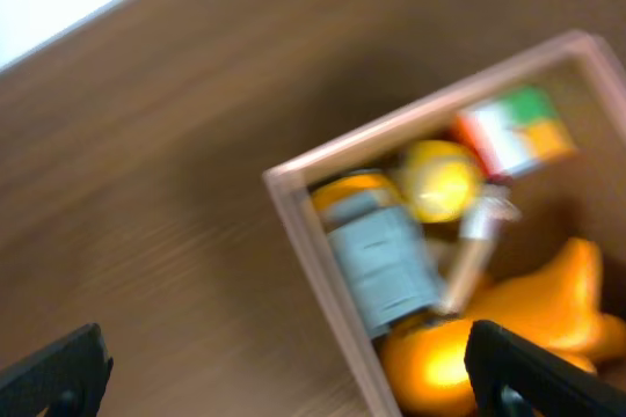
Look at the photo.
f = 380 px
<question>Is the horizontal gap from the toy to the left edge bigger than half the image width?</question>
<answer>Yes</answer>
<question>Which side edge, left or right, would the toy leave the frame through if it took the shortest horizontal path out?</question>
<answer>Right</answer>
